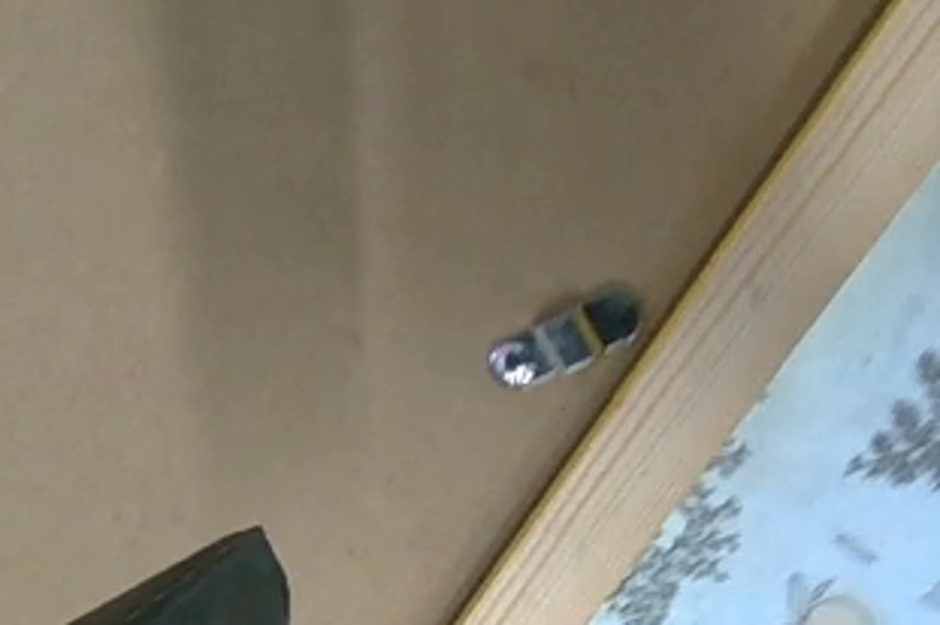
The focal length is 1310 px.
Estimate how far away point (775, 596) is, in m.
0.207
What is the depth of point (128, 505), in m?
0.210
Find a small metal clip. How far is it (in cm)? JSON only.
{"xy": [563, 339], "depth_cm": 18.8}
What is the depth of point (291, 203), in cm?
18.7
